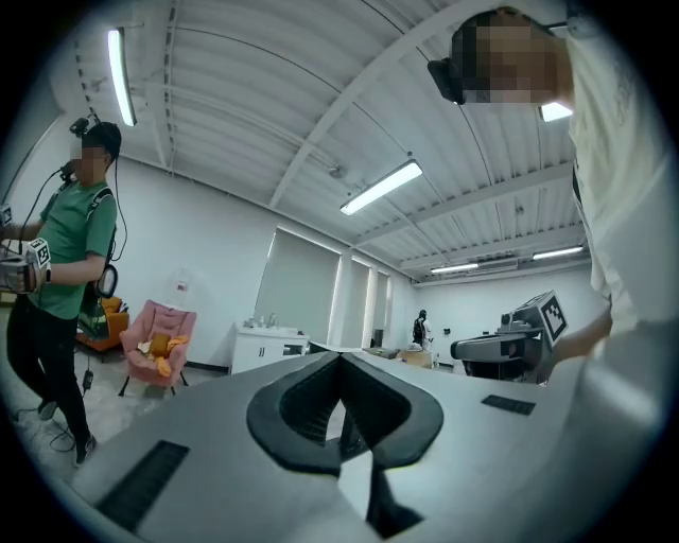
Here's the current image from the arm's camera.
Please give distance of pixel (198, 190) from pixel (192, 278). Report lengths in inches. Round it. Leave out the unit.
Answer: 58
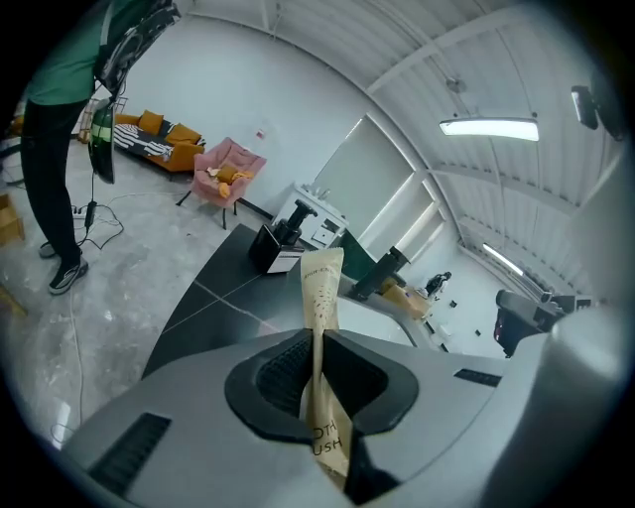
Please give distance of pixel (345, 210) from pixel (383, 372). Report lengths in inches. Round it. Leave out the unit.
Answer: 121
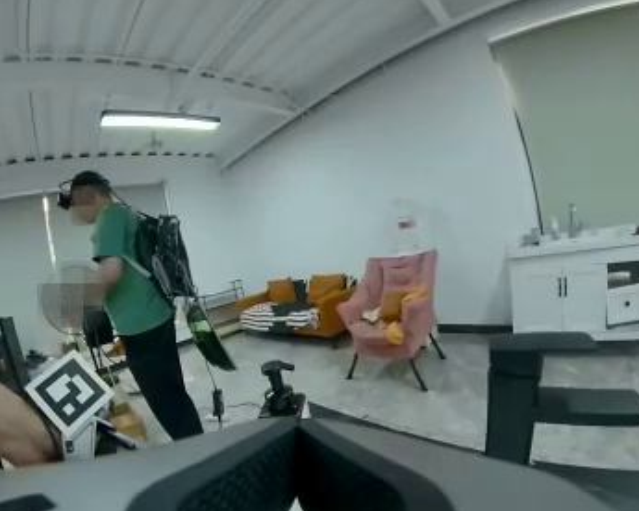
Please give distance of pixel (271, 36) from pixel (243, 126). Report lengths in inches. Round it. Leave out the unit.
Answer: 73
